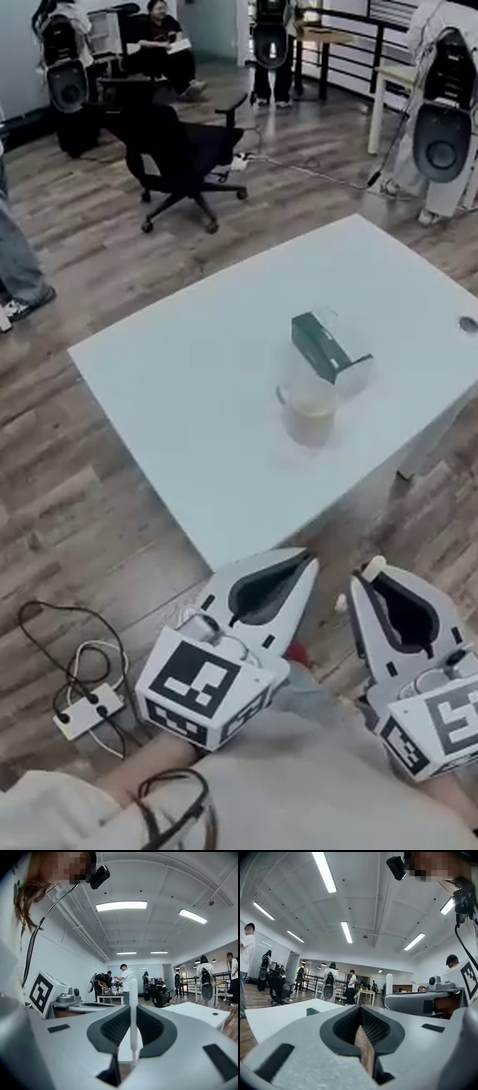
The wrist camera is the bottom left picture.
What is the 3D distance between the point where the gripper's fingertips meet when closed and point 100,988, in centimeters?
270.1

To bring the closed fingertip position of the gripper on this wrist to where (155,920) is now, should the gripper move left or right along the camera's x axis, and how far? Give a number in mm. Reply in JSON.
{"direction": "right", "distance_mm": 1602}

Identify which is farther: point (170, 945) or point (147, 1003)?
point (170, 945)

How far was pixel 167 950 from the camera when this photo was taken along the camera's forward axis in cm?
468.2

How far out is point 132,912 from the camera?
2.328m

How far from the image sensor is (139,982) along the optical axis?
4.825m

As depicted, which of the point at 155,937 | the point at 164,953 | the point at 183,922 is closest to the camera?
the point at 183,922

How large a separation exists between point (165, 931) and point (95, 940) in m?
3.934

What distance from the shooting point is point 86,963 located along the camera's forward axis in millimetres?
3268

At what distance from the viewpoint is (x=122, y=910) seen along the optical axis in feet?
7.410

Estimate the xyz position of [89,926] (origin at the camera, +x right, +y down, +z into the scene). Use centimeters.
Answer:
(-144.0, -205.8, 291.5)

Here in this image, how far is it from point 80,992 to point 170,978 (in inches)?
243.16

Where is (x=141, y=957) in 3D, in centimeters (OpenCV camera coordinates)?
(169.0, -101.4, 506.1)

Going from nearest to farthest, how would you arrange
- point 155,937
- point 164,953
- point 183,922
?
point 183,922 < point 155,937 < point 164,953

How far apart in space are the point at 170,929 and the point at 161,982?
3.308 metres

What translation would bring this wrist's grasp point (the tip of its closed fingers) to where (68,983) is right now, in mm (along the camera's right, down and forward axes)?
(-1751, 383, 2130)

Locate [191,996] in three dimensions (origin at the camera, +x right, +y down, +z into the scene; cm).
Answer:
(373.0, 142.1, 239.4)

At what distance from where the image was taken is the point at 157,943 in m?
4.143

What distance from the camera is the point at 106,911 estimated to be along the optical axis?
7.688 ft

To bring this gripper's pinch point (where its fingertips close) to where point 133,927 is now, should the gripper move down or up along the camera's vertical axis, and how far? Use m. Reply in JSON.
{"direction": "up", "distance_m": 2.221}

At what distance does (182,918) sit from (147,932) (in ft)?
6.501

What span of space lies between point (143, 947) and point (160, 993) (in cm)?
401.5

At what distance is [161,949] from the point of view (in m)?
4.741

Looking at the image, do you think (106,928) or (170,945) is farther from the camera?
(170,945)

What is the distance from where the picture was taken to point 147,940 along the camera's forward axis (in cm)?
413.5

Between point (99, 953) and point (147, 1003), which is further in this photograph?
point (99, 953)

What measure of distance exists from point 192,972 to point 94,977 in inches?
267.87
